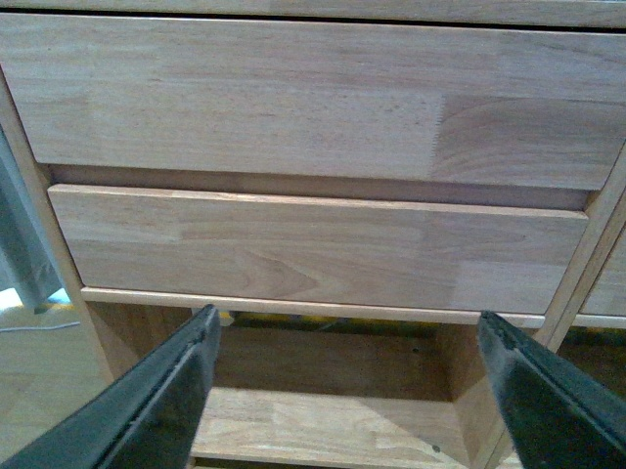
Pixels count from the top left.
**Question:** Estimate, in the real 3D scene, the distance from the spot at (604,47) to the spot at (67,185). Tell me briefly.
**Answer:** Somewhere around 497 mm.

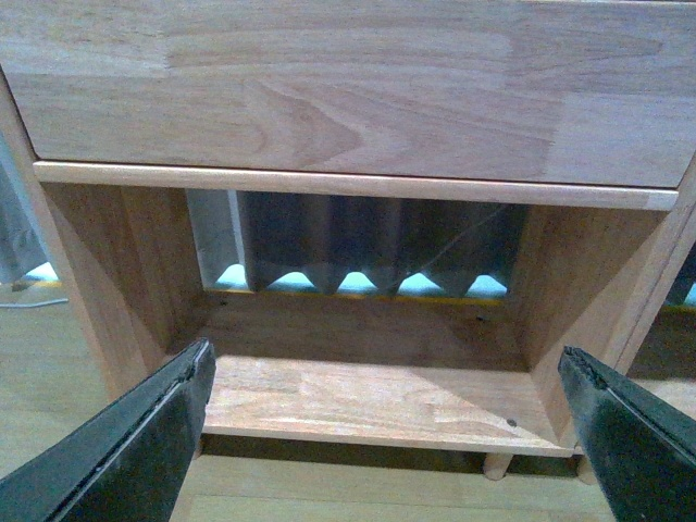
**Question:** Estimate, in the real 3D scene, the distance from the spot at (143,39) to the spot at (473,62). Tell me briefly.
**Answer:** Somewhere around 240 mm.

